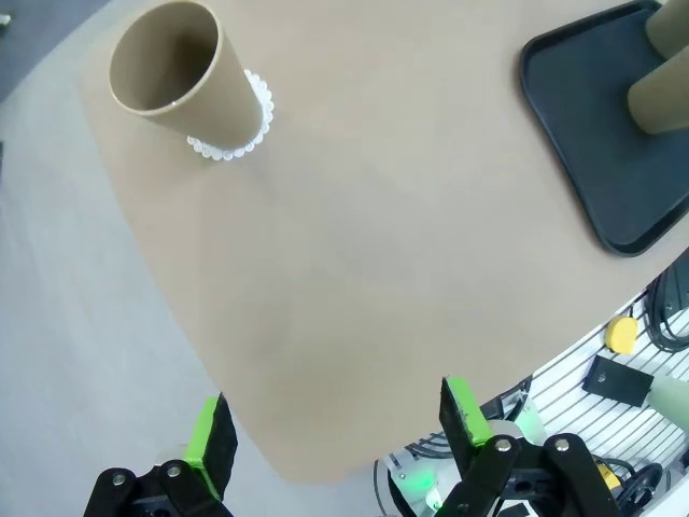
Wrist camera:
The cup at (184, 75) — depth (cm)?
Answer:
29.2
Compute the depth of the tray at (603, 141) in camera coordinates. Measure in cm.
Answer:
35.0
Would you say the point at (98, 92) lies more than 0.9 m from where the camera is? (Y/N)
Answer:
N.
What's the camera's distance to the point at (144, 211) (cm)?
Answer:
37.3
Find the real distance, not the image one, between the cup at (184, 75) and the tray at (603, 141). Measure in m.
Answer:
0.430
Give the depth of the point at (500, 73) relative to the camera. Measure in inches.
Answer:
13.9
